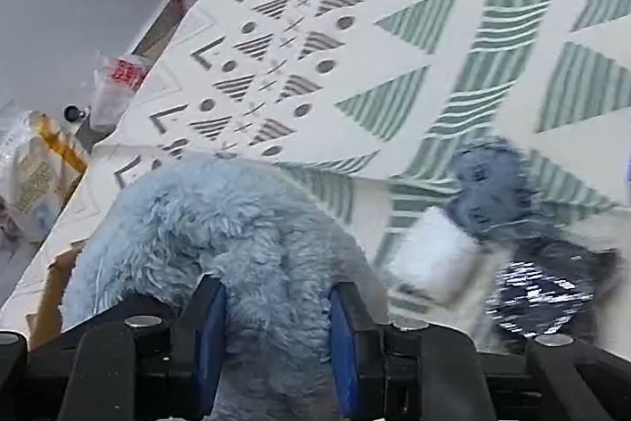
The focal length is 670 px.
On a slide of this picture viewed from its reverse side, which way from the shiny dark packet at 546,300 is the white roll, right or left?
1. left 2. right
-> 2
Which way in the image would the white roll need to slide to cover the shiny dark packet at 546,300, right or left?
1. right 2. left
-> 1
